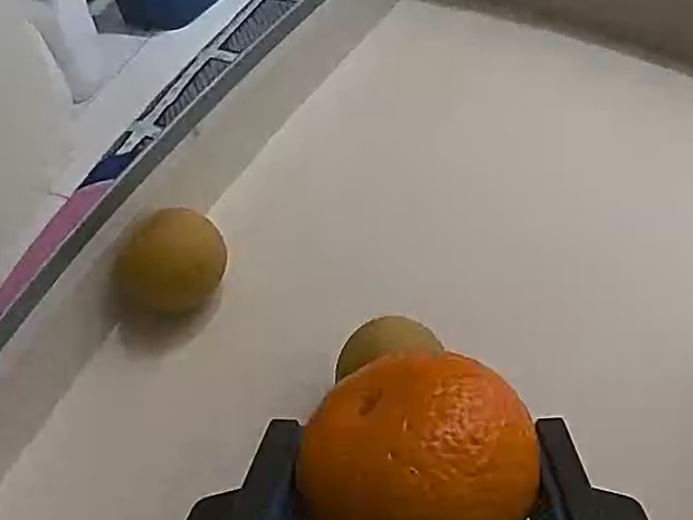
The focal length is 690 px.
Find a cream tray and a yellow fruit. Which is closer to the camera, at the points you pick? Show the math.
Cream tray: at (633, 167), depth ≈ 20.4 cm
Yellow fruit: at (168, 258), depth ≈ 15.6 cm
Comparison: 15.6 < 20.4
Closer: yellow fruit
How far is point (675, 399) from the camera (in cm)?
15.7
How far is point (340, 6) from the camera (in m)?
0.217
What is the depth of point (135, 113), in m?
1.047
